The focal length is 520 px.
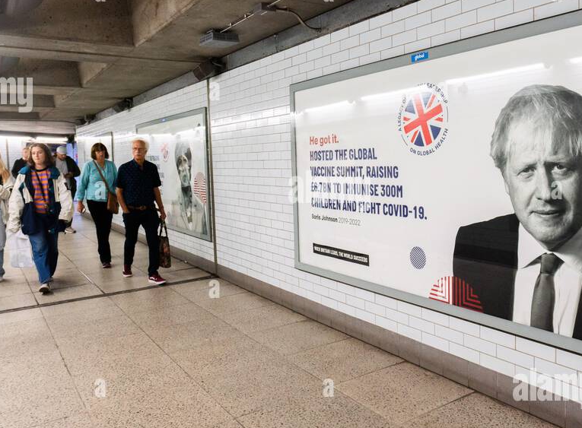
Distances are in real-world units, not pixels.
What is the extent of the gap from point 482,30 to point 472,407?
2326mm

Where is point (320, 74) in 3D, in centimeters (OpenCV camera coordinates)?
(28, -126, 473)

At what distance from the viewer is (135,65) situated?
700 cm

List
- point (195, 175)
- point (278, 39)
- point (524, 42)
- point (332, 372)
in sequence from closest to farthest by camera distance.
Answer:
point (524, 42), point (332, 372), point (278, 39), point (195, 175)

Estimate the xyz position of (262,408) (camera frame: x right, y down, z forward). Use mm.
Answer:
(-172, 1198, 3169)

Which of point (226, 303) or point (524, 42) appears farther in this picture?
point (226, 303)

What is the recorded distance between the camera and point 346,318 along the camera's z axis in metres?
4.52

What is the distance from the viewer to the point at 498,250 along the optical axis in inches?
122

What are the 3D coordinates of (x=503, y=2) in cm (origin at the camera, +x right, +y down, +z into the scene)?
(127, -126, 303)

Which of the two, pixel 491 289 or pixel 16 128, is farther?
pixel 16 128

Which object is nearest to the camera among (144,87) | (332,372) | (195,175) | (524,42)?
(524,42)

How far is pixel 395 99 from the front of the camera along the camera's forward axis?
12.6ft

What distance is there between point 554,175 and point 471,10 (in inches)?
48.5

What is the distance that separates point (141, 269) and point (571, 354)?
20.1 feet

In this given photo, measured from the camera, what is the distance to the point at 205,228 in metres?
7.34

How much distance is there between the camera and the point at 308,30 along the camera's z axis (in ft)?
16.2

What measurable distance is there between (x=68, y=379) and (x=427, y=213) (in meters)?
2.79

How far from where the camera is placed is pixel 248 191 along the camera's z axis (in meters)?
6.15

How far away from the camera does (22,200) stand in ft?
20.0

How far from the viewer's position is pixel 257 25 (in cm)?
517

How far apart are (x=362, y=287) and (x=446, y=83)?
1796 mm

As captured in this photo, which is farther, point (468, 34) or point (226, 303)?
point (226, 303)

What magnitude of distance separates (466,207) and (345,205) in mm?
1362
